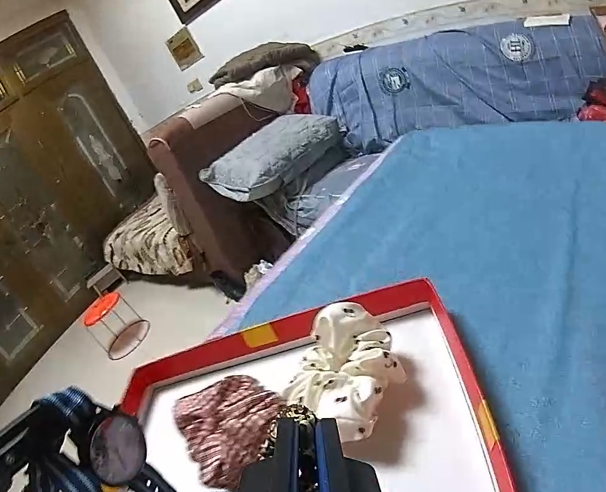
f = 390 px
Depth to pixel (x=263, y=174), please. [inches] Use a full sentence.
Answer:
From the viewpoint of this photo, pixel (x=263, y=174) is 61.3 in away.
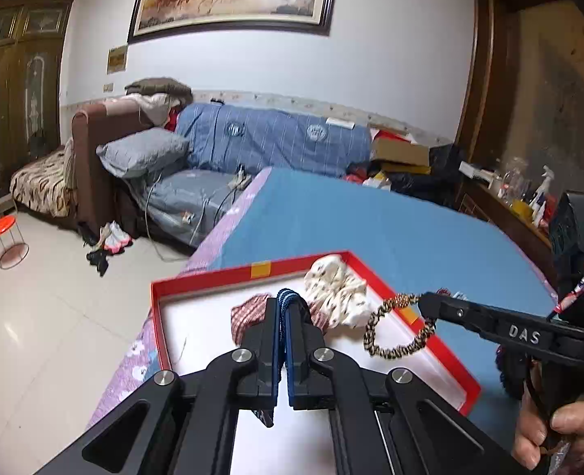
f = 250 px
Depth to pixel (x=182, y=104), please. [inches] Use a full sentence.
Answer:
From the viewpoint of this photo, pixel (x=182, y=104) is 67.9 in away.
